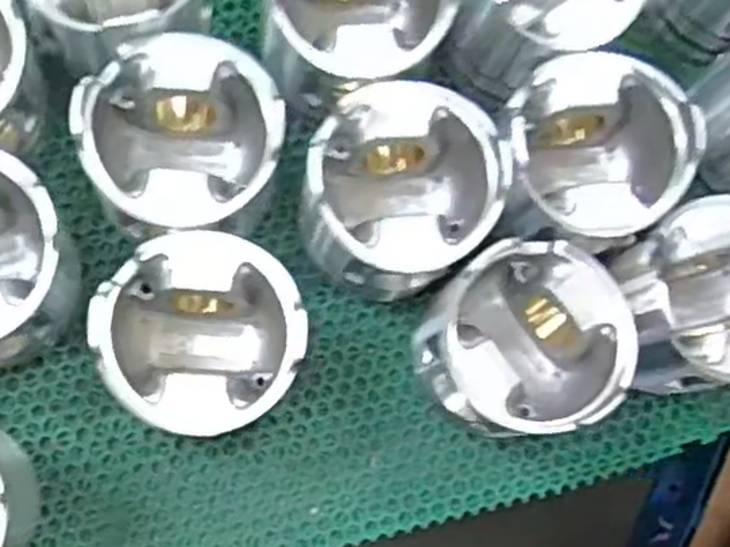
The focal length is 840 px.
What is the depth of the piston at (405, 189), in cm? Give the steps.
Edge pixels: (405, 79), (405, 298)
True span ≈ 13.7 cm
Span in the image = 298 − 79 = 219 px
Depth = focal length × true span / span in the image = 840 × 13.7 / 219 = 52.5 cm
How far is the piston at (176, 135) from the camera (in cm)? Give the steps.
Edge pixels: (69, 132), (286, 132)
True span ≈ 13.2 cm
Span in the image = 286 − 69 = 217 px
Depth = focal length × true span / span in the image = 840 × 13.2 / 217 = 51.1 cm
